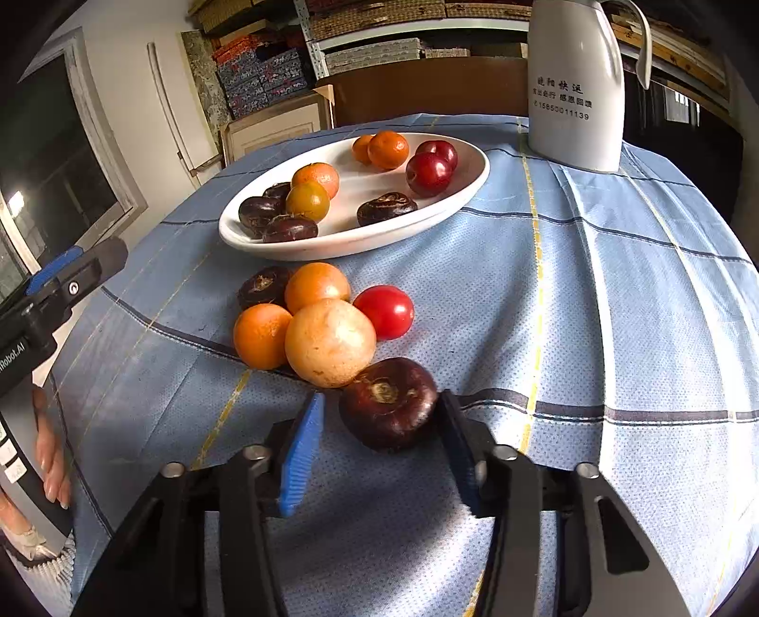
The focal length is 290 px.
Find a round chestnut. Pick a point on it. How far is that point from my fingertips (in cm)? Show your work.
Where the fingertips would meet: pixel (383, 403), depth ≈ 12.9 cm
Round chestnut: pixel (388, 403), depth ≈ 11.3 cm
Forward = object depth - fingertip depth = 11.3 - 12.9 = -1.6 cm
Right of the fingertips ≈ 0.2 cm
Down from the fingertips ≈ -0.5 cm
Distance = sqrt(forward^2 + right^2 + down^2) = sqrt((-1.6)^2 + 0.2^2 + (-0.5)^2) = 1.7 cm
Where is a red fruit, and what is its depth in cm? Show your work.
Position in the image: (385, 305)
Edges: (371, 287), (404, 334)
Apparent size = sqrt((404 - 371)^2 + (334 - 287)^2) = 57 px
True size ≈ 2.9 cm
Distance from the camera = focal length * true size / apparent size = 290 * 2.9 / 57 = 14.8 cm
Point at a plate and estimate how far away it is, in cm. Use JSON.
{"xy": [341, 236], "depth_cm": 16.1}
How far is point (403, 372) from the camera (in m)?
0.121
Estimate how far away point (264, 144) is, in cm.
109.9
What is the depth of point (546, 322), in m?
0.142
